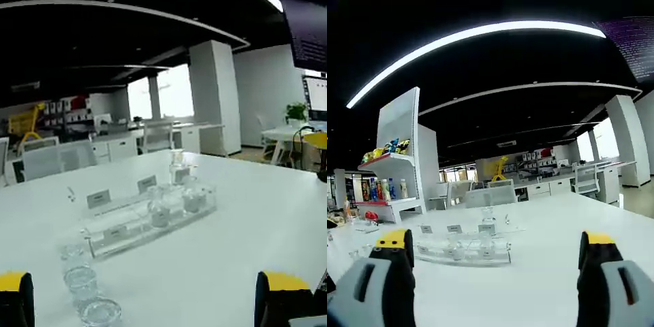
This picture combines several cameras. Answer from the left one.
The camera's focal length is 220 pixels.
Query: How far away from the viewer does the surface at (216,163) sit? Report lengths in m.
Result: 1.052
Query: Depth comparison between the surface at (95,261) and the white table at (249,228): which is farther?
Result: white table at (249,228)
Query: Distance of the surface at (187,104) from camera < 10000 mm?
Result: Yes
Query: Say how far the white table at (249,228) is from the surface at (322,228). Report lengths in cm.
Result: 18.2
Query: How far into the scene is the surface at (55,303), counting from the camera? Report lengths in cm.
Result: 25.1
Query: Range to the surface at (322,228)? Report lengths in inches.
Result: 14.9
